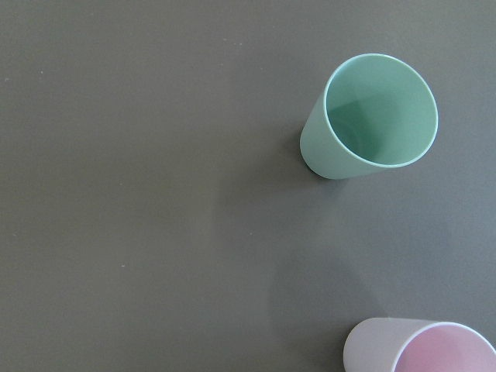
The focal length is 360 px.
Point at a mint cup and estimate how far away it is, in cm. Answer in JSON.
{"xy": [372, 117], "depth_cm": 28.2}
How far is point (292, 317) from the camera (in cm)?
27.2
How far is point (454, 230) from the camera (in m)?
0.309
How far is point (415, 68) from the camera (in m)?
0.334
